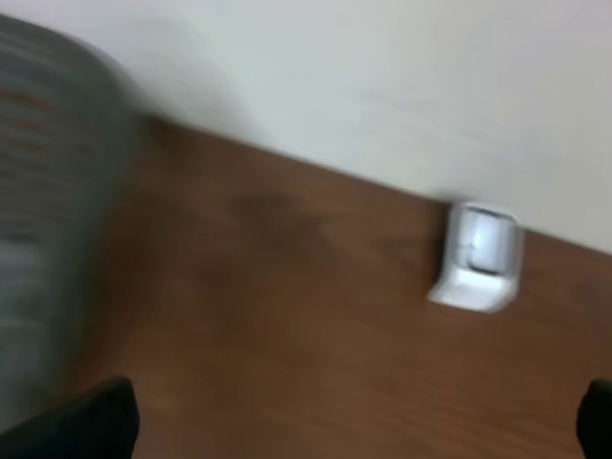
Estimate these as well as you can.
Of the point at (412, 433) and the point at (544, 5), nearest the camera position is the point at (544, 5).
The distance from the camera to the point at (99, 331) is 48.2 cm.
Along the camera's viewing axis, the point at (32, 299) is 45.9 cm out.
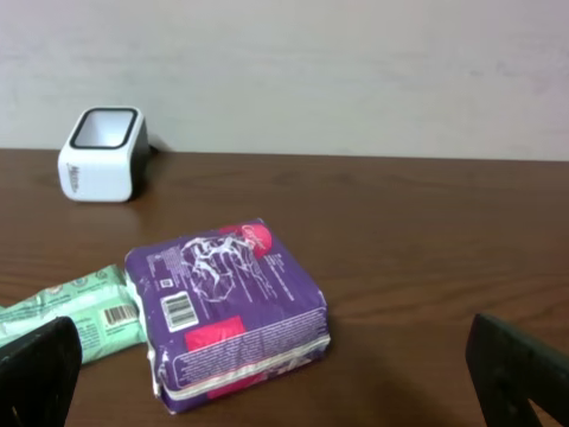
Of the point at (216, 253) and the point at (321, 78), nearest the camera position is the point at (216, 253).
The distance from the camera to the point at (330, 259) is 38.4 cm.
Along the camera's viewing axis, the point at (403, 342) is 30.1 cm out.
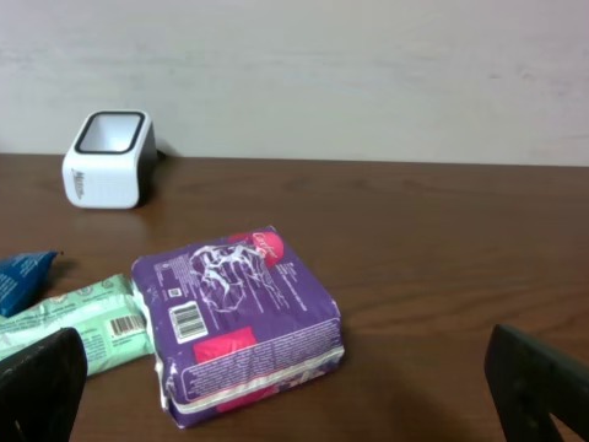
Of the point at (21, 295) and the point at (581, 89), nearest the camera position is the point at (21, 295).
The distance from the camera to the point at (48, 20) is 50.9 cm.
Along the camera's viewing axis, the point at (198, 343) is 23.5 cm out.
